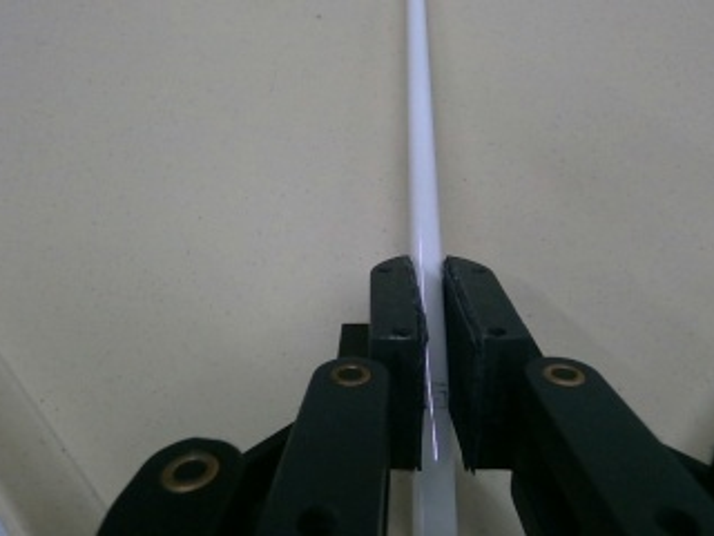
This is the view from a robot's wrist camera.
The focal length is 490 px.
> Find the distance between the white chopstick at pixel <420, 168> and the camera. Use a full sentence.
In camera coordinates, the white chopstick at pixel <420, 168> has a depth of 12.9 cm.
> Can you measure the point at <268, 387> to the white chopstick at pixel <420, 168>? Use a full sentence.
The estimated distance from the white chopstick at pixel <420, 168> to the point at <268, 387> is 6.8 cm.
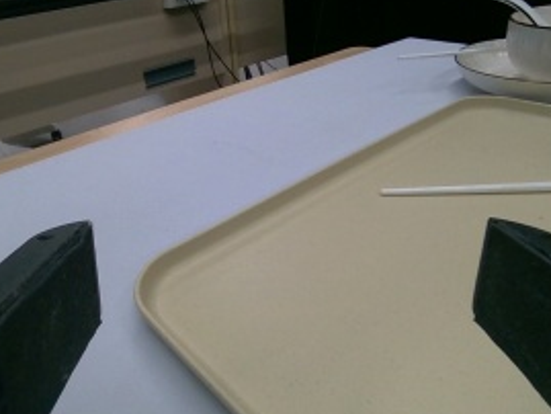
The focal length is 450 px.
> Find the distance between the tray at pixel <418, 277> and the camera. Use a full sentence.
In camera coordinates, the tray at pixel <418, 277> has a depth of 23.4 cm.
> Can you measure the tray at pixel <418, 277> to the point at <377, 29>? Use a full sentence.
The estimated distance from the point at <377, 29> to the tray at pixel <418, 277> is 112.2 cm.
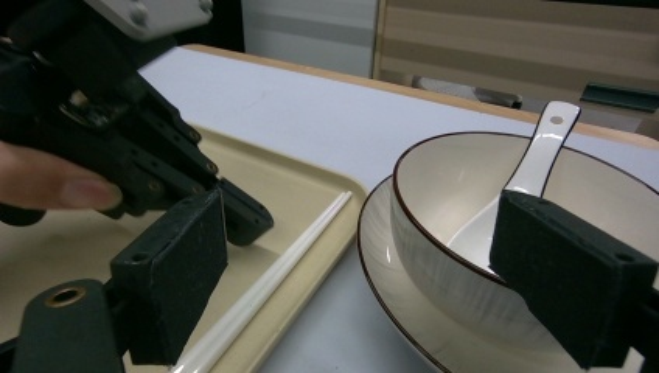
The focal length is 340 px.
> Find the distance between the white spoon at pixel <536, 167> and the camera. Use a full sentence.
In camera coordinates, the white spoon at pixel <536, 167> has a depth of 16.9 cm.
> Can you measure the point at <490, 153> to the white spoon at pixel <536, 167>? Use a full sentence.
The estimated distance from the white spoon at pixel <536, 167> to the point at <490, 153> is 2.5 cm.
